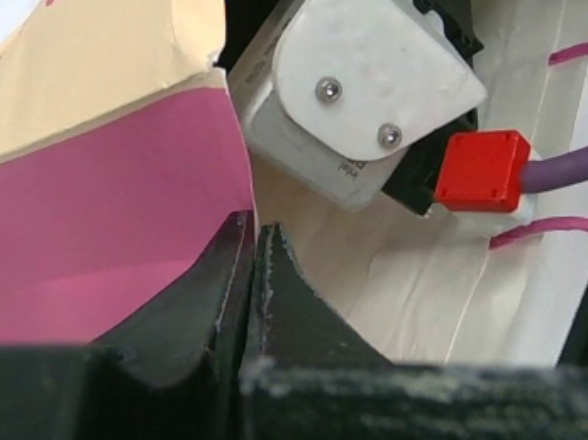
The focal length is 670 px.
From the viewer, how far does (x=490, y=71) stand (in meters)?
0.241

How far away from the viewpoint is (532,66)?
0.229 m

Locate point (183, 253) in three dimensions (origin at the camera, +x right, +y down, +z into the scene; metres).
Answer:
(-0.027, 0.008, 0.162)

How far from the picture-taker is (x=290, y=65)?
13.8 cm

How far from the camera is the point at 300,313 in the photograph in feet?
0.302

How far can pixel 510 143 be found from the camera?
14.7cm

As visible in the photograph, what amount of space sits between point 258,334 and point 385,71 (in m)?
0.078

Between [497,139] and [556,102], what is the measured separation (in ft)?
0.286

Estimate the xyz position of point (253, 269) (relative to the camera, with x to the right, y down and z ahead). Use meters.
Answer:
(-0.007, 0.008, 0.112)

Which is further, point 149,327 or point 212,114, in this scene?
point 212,114

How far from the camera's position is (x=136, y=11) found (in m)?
0.130

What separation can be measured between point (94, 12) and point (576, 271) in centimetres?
33.5

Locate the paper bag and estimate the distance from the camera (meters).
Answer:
[55, 73], 0.150 meters

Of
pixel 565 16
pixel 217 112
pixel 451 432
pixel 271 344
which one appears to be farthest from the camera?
pixel 565 16

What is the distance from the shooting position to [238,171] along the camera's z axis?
0.132 metres

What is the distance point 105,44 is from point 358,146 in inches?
2.28

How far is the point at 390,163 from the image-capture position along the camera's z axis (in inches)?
6.00

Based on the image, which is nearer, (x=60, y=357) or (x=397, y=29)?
(x=60, y=357)
